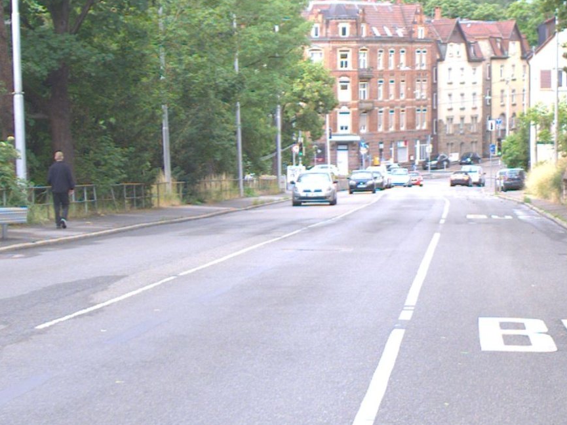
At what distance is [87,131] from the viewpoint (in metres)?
65.9

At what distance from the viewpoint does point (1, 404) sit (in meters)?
13.9

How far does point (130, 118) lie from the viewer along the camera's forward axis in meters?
73.5

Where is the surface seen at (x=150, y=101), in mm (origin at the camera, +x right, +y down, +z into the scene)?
(-4297, -3567, 72431)

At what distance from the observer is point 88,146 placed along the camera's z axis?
2595 inches

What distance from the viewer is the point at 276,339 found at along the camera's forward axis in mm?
19398

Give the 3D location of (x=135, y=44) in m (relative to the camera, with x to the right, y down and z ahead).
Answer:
(-4.48, -5.05, 67.69)

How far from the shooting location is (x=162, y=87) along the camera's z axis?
75246mm

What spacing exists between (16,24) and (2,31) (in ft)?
1.81

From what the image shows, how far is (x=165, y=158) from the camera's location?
78436 mm

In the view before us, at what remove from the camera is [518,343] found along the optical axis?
19.3m

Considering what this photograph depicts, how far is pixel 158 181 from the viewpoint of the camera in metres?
76.4

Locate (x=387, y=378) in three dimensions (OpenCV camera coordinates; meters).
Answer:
(0.73, 1.16, 15.83)
